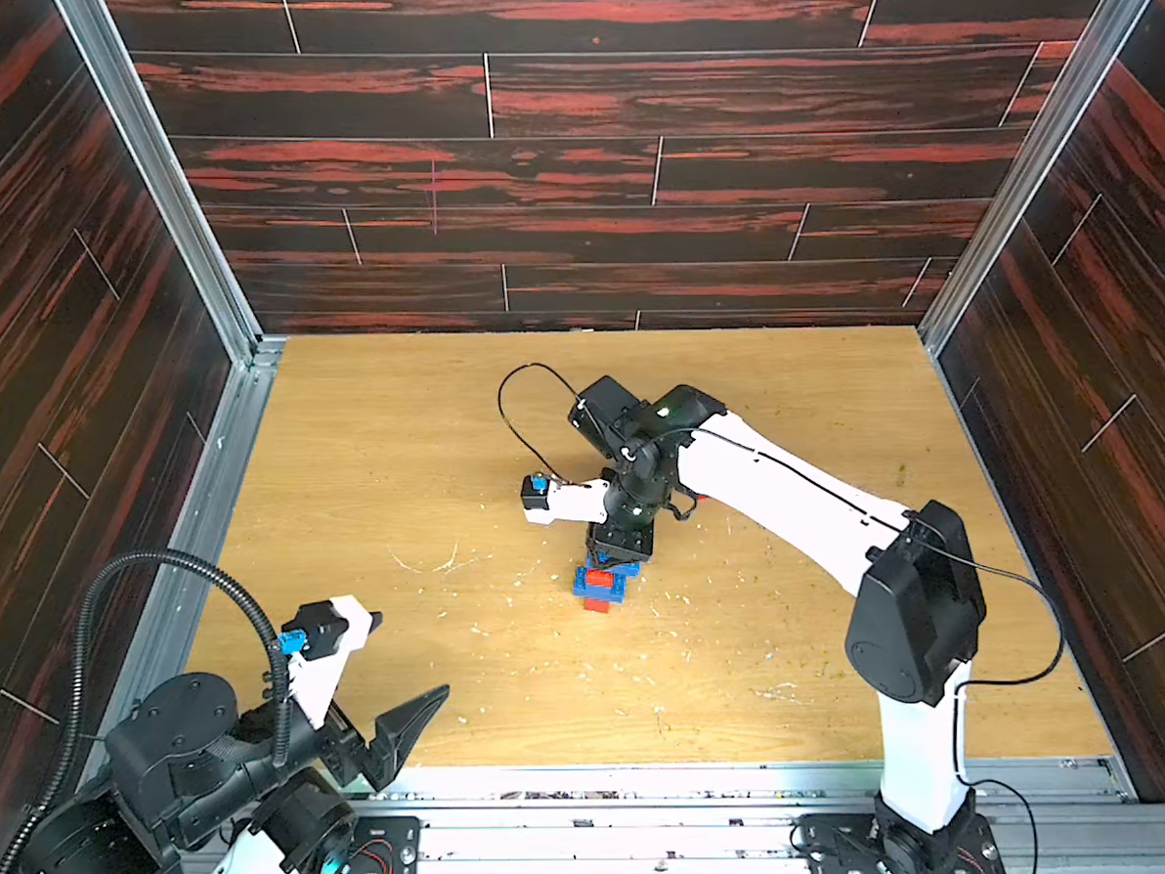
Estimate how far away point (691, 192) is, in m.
1.022
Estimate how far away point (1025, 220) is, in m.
1.025
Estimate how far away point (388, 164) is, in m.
0.987
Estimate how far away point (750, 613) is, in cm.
92.5
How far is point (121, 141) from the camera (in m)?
0.934
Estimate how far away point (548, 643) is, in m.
0.905
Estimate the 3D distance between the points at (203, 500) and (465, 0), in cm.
78.2
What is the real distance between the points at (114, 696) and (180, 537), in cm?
22.6
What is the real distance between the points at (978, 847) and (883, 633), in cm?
44.7
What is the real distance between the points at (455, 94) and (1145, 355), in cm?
86.0
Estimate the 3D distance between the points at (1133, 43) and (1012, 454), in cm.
53.6
